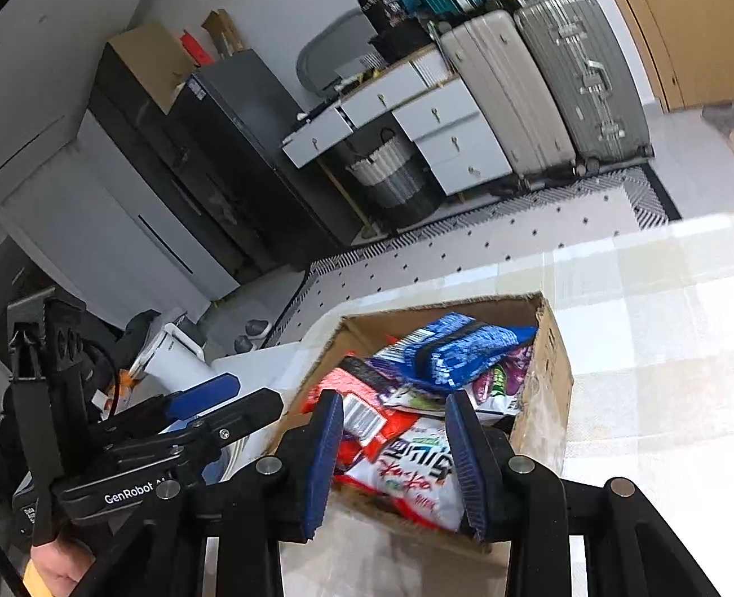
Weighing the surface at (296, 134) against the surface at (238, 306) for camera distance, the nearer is the surface at (296, 134).
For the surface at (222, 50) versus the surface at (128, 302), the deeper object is the surface at (128, 302).
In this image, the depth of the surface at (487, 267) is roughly 45 centimeters.
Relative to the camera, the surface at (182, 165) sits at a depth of 226 centimeters.
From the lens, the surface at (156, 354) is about 91 centimeters away.
